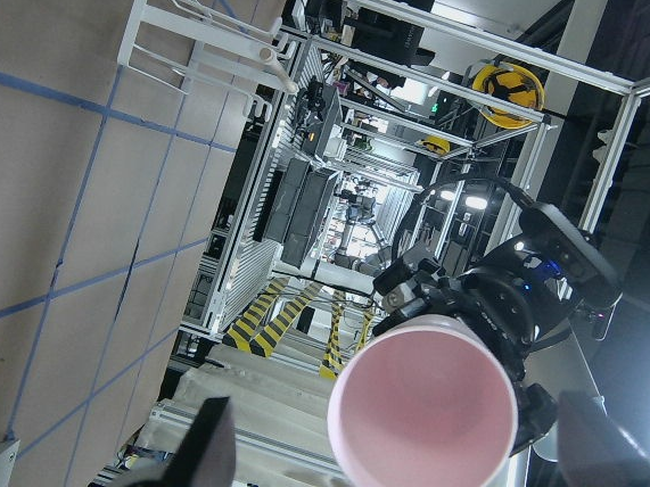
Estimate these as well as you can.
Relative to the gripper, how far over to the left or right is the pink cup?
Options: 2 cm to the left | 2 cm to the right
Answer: 2 cm to the right
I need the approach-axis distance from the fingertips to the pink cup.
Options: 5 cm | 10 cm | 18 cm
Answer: 10 cm
